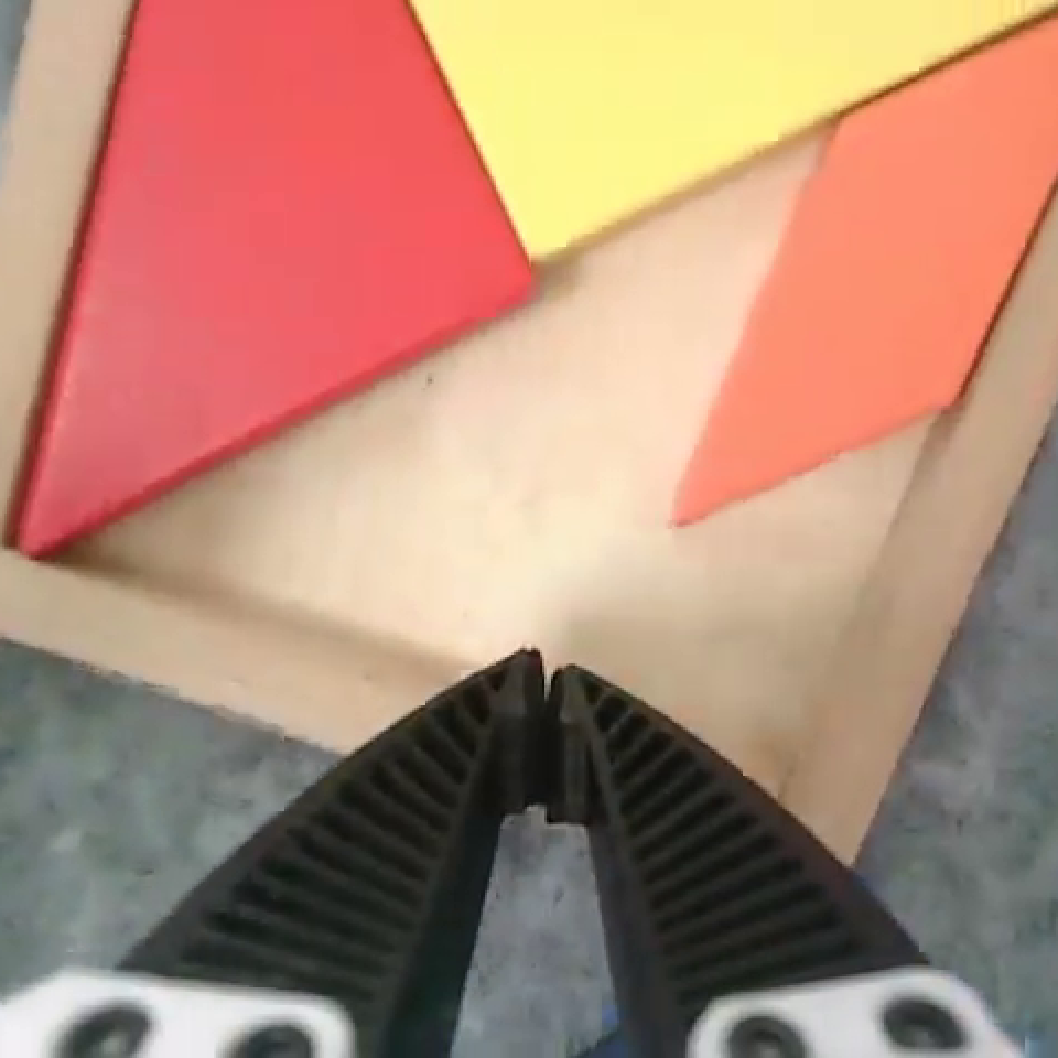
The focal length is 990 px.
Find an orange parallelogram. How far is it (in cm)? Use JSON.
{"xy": [900, 274], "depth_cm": 11.7}
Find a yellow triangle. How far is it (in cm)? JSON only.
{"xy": [713, 76], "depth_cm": 10.9}
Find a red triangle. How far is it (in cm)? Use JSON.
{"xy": [283, 245], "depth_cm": 11.0}
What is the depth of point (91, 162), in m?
0.109
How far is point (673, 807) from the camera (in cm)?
10.0
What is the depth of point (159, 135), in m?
0.107
